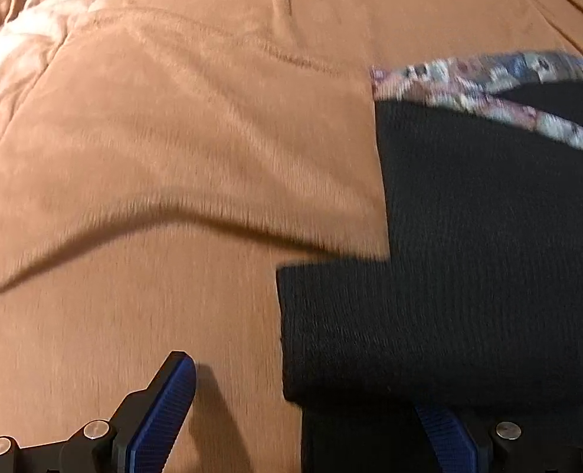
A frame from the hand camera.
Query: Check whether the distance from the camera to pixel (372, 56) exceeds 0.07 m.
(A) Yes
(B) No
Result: (A) Yes
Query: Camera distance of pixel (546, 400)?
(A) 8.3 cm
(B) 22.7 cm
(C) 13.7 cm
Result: (A) 8.3 cm
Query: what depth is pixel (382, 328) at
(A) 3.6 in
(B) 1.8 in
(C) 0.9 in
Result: (A) 3.6 in
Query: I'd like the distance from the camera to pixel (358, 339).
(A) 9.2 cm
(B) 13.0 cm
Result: (A) 9.2 cm
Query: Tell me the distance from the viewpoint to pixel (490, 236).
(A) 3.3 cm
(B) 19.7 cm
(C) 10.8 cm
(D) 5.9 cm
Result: (C) 10.8 cm
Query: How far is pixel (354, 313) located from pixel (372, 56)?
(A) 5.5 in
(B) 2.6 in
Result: (A) 5.5 in
